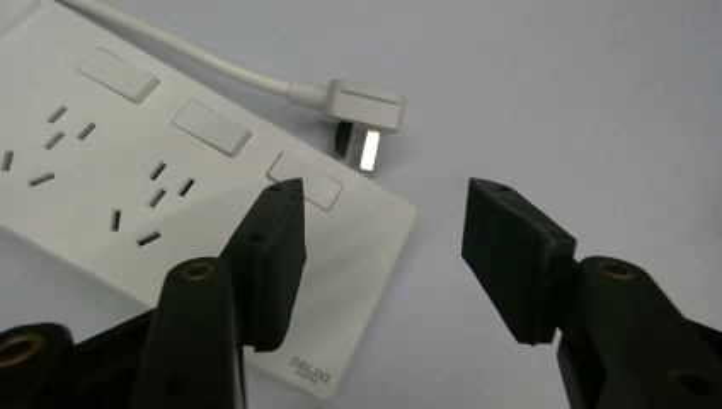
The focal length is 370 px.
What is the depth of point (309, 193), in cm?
15.2
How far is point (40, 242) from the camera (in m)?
0.13
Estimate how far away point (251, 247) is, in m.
0.07
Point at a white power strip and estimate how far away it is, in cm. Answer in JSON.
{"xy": [142, 162], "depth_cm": 14.3}
